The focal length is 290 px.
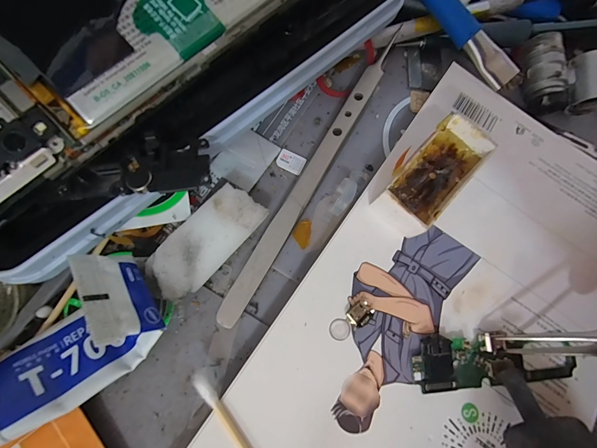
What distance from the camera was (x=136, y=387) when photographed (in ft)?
0.343

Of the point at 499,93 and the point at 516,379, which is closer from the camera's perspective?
the point at 516,379

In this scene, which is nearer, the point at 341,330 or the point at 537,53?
the point at 341,330

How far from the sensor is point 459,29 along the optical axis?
13.8 centimetres

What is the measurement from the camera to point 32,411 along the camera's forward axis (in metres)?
0.086

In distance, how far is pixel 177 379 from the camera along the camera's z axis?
10.7cm

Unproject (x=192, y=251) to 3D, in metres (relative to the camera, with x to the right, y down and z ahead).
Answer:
(-0.038, 0.010, 0.106)

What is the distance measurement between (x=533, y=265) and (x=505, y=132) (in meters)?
0.063

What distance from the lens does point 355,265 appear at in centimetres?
11.5

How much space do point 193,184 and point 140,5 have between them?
0.198 feet

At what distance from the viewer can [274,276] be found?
121mm

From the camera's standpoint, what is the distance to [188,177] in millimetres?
90

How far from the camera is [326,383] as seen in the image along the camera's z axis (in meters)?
0.104

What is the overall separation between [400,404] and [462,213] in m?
0.079

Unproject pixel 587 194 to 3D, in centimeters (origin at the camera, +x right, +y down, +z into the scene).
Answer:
(13.3, -1.4, 13.5)

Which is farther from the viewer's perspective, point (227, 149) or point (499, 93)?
point (499, 93)

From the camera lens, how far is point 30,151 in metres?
0.084

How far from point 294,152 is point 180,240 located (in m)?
0.064

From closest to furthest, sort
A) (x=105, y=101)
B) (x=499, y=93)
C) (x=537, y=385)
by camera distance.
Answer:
(x=105, y=101)
(x=537, y=385)
(x=499, y=93)

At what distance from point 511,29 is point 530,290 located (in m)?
0.132

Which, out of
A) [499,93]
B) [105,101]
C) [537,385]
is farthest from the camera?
[499,93]

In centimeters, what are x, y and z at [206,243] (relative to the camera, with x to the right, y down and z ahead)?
(-3.4, 0.7, 10.7)

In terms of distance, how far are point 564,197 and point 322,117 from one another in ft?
0.382
